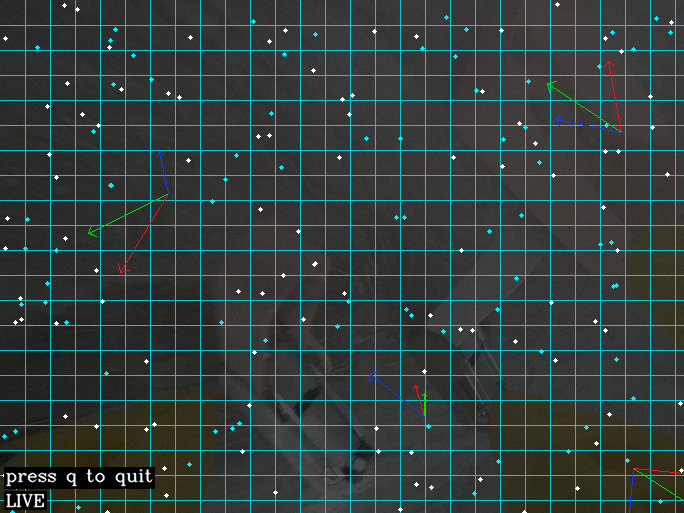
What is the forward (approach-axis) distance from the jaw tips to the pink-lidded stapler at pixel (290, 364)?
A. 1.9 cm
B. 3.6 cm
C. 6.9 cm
B.

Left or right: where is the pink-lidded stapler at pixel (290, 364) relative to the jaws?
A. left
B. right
A.

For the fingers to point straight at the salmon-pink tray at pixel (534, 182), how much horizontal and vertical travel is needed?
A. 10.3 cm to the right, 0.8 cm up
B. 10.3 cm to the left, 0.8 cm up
A.

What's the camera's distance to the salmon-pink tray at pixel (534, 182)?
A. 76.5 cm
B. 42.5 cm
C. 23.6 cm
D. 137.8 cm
C.

